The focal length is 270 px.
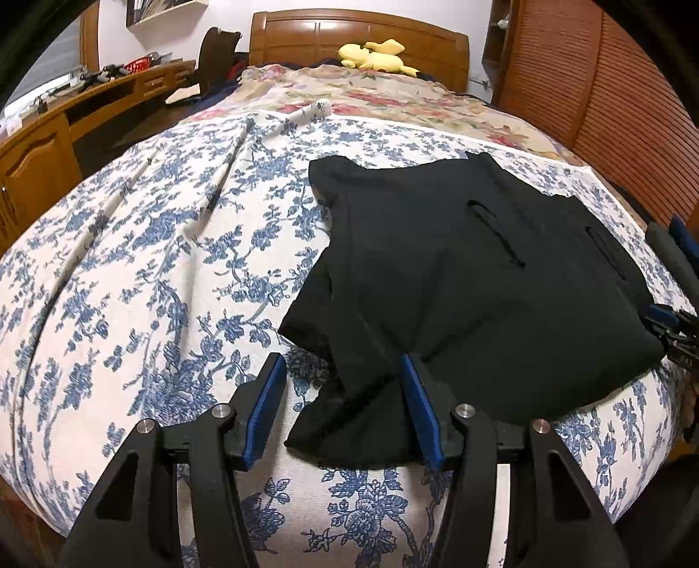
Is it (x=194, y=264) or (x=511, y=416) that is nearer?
(x=511, y=416)

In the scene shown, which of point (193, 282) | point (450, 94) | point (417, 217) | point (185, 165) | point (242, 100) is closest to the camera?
point (193, 282)

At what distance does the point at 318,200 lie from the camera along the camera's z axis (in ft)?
0.807

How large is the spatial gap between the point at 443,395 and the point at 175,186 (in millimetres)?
340

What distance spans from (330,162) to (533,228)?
229 mm

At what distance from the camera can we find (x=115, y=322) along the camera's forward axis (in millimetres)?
133

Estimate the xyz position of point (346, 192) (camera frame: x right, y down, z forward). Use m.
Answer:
(0.004, -0.091, 0.228)

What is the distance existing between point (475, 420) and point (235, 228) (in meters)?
0.221

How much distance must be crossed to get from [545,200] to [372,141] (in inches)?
11.10

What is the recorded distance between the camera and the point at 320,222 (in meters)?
0.224

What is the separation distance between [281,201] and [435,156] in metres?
0.286

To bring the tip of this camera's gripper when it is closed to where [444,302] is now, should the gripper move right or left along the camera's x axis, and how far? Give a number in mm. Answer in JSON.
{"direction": "right", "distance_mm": 56}

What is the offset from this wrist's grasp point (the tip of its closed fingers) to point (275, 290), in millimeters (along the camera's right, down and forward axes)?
(-42, -37, 36)

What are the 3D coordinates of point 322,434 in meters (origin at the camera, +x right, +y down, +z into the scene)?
(-0.008, 0.056, 0.097)

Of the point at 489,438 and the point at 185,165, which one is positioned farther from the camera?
the point at 185,165

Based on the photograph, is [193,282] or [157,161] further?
[157,161]

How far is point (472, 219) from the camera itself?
8.14 inches

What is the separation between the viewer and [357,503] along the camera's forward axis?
85 millimetres

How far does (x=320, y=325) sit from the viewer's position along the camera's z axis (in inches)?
4.82

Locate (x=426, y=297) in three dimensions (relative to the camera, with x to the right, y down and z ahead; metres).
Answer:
(0.045, 0.002, 0.140)

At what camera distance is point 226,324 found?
5.70 inches

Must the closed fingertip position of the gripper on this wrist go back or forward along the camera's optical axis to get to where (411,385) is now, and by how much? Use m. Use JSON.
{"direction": "back", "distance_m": 0.034}

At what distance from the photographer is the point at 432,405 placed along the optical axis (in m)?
0.080

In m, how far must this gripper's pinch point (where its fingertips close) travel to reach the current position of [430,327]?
0.048

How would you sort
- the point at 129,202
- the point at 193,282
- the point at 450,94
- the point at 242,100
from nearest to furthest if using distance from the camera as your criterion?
1. the point at 193,282
2. the point at 129,202
3. the point at 242,100
4. the point at 450,94

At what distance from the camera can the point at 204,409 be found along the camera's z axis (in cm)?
10.5

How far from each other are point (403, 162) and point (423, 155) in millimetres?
65
